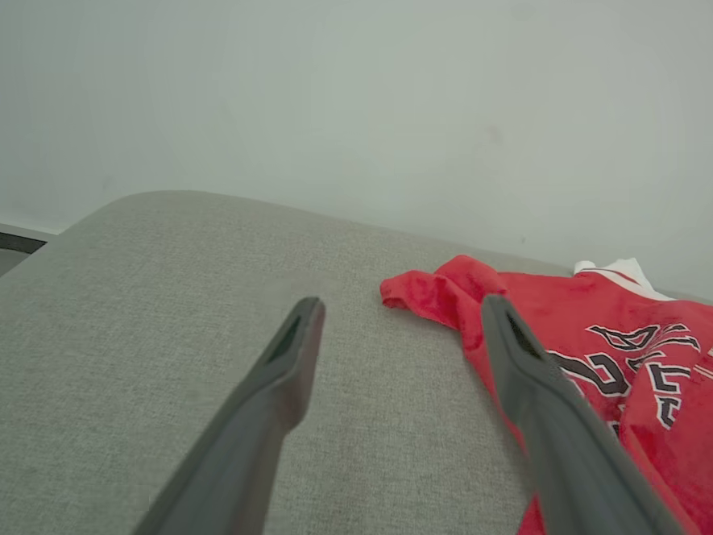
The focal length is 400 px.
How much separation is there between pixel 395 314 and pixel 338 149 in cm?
40.0

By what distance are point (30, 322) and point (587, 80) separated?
679 mm

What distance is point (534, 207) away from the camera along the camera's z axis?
0.658 metres

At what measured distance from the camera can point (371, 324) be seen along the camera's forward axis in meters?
0.294

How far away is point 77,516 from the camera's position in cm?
18.0

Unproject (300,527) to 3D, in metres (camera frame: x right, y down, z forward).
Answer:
(-0.025, 0.118, 0.185)

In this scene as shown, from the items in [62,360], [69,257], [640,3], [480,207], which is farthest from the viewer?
[480,207]

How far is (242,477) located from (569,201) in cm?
70.9

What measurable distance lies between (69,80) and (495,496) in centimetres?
76.5

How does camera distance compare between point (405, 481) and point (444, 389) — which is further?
point (444, 389)

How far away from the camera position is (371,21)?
52.2cm

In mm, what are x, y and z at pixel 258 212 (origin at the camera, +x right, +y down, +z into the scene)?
(-102, -57, 425)

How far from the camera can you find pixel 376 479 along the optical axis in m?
0.204

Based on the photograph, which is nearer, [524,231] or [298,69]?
[298,69]

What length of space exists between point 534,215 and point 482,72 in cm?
26.2

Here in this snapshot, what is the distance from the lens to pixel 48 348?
249 millimetres

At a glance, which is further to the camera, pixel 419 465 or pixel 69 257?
pixel 69 257

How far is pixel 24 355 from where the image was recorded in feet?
0.797

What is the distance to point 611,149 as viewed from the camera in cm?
58.7

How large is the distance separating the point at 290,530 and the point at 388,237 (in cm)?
28.7

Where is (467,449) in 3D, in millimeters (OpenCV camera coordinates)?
(62, 103, 222)

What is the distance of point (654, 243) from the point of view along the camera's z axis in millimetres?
676

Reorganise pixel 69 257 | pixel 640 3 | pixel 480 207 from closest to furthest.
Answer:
pixel 69 257 → pixel 640 3 → pixel 480 207
